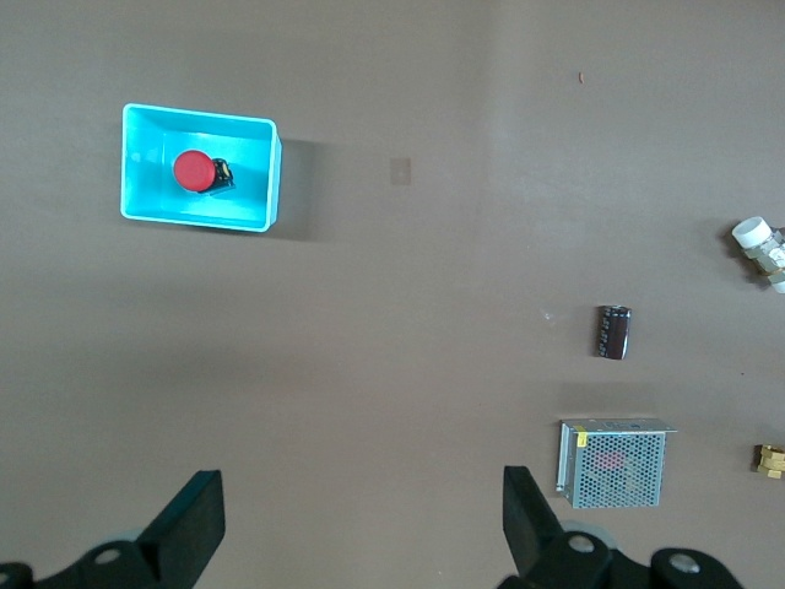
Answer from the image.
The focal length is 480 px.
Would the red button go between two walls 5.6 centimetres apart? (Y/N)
Y.
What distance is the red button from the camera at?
45 centimetres.
